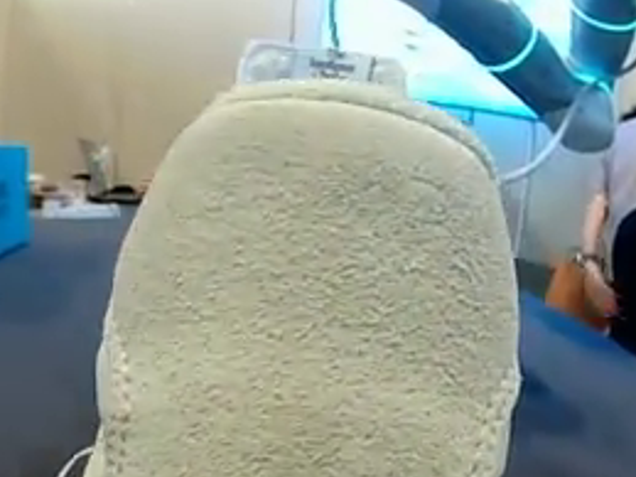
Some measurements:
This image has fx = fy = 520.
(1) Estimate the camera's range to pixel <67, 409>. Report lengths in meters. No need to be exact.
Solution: 0.22m
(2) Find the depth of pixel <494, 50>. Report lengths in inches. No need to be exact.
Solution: 23in
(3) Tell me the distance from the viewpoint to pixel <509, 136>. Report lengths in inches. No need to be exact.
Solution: 80in
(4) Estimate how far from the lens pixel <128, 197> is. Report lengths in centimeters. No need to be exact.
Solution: 195cm
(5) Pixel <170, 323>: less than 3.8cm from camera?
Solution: no
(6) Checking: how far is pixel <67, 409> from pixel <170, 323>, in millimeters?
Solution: 192mm
